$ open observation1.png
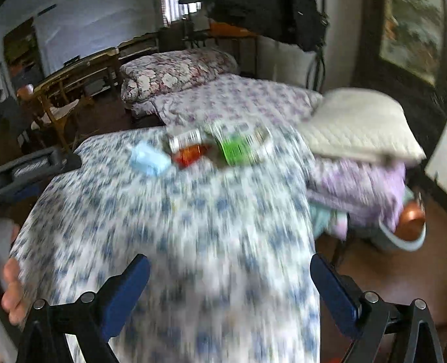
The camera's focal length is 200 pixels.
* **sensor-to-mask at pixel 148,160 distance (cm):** 27.9
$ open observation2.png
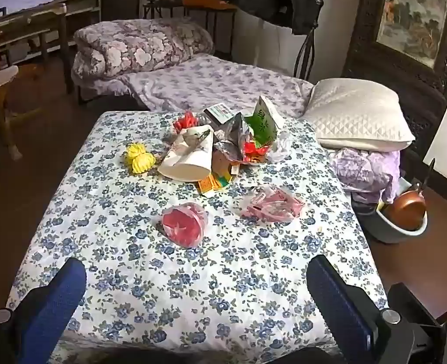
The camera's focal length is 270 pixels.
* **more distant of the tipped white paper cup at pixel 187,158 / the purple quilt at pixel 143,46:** purple quilt
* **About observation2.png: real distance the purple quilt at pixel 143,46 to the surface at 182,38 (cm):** 28.9
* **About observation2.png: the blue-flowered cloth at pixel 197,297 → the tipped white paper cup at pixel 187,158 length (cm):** 19.0
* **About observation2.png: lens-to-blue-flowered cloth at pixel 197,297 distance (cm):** 28.5
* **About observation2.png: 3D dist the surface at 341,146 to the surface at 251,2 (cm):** 81.1
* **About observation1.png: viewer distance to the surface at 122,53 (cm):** 242.9
